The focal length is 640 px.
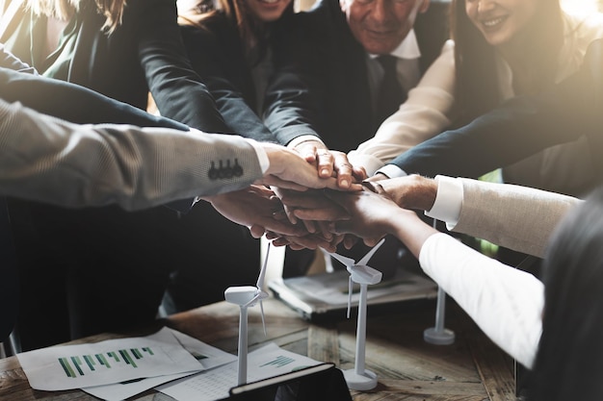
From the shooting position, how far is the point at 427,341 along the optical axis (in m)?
1.40

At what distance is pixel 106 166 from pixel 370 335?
77cm

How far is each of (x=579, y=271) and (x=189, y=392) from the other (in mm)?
686

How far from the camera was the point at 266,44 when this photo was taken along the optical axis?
151 cm

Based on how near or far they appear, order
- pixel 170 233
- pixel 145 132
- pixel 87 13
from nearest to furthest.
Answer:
pixel 145 132 < pixel 87 13 < pixel 170 233

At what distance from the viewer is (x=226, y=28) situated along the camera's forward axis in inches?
57.4

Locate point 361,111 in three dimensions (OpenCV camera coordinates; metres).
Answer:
(0.15, -0.23, 1.63)

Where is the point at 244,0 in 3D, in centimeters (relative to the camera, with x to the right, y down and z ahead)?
(-13, -46, 146)

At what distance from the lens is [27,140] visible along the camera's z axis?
83 cm

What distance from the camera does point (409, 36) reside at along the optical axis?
5.50ft

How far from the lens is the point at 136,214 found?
4.83 ft

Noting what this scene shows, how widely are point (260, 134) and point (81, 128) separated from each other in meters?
0.60

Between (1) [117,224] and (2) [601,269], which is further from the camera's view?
(1) [117,224]

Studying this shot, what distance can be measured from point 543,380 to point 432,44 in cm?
113

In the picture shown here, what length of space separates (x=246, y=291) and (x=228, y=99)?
1.77ft

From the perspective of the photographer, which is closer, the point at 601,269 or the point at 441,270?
the point at 601,269

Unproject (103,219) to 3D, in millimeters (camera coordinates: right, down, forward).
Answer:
(-445, 43, 1436)

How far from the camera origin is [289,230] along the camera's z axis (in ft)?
4.41

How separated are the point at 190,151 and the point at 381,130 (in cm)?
76

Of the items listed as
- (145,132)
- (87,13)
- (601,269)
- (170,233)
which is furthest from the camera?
(170,233)

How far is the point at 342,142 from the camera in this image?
1.57m

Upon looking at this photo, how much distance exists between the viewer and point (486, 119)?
1.65 meters
